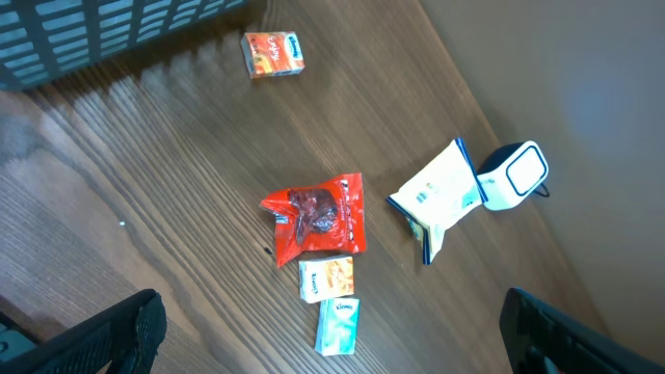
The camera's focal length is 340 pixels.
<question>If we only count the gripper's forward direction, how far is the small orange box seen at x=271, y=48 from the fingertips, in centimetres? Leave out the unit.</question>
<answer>40.0</answer>
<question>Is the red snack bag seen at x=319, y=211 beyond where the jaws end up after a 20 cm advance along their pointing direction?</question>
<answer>Yes.</answer>
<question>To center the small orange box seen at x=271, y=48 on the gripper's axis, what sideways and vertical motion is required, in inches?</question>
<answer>3.1 to the left, 1.7 up</answer>
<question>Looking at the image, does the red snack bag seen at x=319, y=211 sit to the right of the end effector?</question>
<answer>No.</answer>
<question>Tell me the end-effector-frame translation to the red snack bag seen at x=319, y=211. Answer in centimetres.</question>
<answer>1.7 to the left, 14.2 down, 29.9 forward</answer>
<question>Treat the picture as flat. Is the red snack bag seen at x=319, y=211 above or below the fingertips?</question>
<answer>Above.</answer>
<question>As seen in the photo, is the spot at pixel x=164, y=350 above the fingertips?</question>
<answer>No.</answer>
